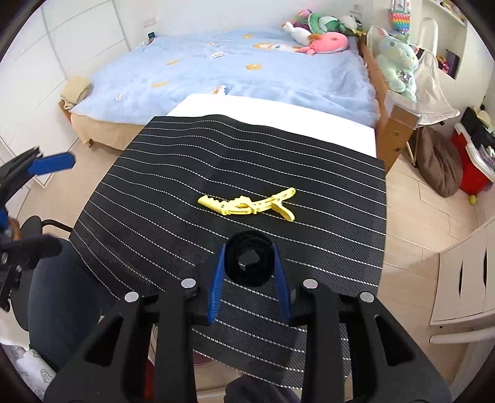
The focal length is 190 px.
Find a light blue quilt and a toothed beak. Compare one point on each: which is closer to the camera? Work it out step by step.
Light blue quilt: pixel (235, 71), depth ~ 58.2 cm
Toothed beak: pixel (249, 205), depth ~ 19.4 cm
Depths: 19.4 < 58.2
Closer: toothed beak
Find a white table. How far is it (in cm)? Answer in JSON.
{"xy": [278, 119], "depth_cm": 28.6}
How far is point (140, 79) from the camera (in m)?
0.715
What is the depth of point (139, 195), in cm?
23.1
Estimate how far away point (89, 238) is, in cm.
20.6
